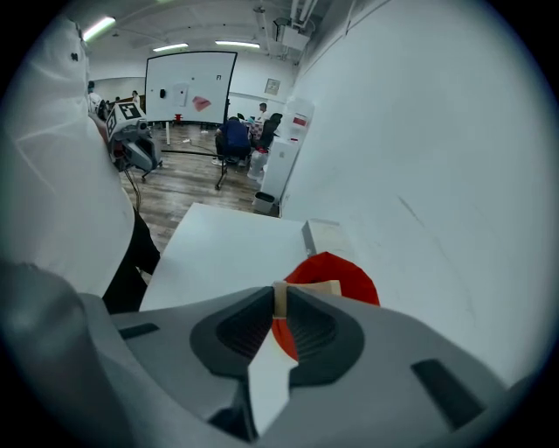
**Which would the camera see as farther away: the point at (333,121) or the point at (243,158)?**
the point at (243,158)

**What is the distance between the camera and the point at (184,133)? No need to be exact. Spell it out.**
three hundred ten centimetres

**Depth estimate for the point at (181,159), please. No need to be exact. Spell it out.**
two hundred three centimetres

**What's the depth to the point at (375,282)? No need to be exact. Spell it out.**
twenty-nine centimetres

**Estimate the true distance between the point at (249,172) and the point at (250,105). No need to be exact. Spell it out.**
three hundred thirty centimetres

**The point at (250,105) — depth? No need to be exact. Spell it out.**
three hundred forty-five centimetres

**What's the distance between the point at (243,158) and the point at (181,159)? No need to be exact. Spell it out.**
one hundred twenty-two centimetres

